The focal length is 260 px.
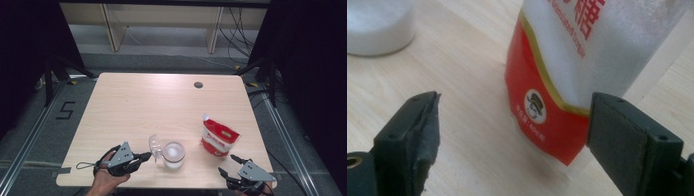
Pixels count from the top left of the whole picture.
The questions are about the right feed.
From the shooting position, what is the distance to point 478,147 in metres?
0.18

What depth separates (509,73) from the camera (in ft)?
0.65

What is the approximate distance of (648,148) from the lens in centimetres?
7.5

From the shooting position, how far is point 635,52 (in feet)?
0.37

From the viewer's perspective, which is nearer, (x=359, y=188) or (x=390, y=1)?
(x=359, y=188)

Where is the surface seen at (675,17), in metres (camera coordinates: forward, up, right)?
(0.098, 0.029, 0.054)

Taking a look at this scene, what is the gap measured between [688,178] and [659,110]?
0.21 metres

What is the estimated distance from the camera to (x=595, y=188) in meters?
0.19

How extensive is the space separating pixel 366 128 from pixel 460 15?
170mm

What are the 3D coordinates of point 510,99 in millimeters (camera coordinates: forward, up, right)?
(201, -1, -8)

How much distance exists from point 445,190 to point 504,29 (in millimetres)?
191

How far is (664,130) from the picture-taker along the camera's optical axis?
77mm

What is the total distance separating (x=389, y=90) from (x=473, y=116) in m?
0.07

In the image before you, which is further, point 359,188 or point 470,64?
point 470,64

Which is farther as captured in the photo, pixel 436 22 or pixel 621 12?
pixel 436 22

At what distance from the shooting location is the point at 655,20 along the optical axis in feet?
0.34

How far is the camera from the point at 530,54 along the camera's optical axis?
0.17m
